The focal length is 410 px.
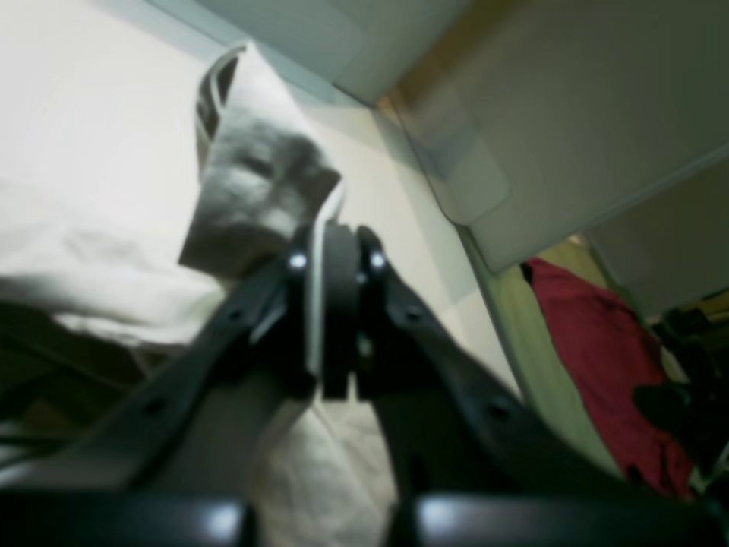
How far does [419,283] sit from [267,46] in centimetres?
40.2

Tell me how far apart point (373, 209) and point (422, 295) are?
5.15 inches

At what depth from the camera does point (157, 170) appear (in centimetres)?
34.2

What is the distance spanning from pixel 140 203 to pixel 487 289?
0.52 metres

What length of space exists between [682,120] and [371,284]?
25.19 inches

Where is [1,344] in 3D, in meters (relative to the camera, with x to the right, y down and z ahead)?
(-0.189, 0.037, 0.195)

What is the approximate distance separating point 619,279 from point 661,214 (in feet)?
0.72

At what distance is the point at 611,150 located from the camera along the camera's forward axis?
0.61 m

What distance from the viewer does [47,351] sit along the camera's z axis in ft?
0.65

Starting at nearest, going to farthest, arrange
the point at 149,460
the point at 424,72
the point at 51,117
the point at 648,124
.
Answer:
1. the point at 149,460
2. the point at 51,117
3. the point at 648,124
4. the point at 424,72

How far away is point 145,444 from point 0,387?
0.21 metres

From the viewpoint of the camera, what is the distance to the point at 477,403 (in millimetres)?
67

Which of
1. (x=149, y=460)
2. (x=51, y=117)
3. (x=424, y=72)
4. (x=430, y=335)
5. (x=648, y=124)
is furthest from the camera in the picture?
(x=424, y=72)

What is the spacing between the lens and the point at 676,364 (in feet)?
3.94

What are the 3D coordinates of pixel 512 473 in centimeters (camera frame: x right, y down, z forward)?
(1.9, 2.6, 5.4)

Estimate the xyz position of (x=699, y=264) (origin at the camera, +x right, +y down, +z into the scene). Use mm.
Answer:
(930, -26, 1237)

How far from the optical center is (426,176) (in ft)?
2.42

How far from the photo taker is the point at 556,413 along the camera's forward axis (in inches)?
24.31

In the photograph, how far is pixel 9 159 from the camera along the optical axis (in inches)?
10.26

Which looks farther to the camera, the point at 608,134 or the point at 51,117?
the point at 608,134

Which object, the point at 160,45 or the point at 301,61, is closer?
the point at 160,45

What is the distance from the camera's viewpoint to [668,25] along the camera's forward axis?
0.57m
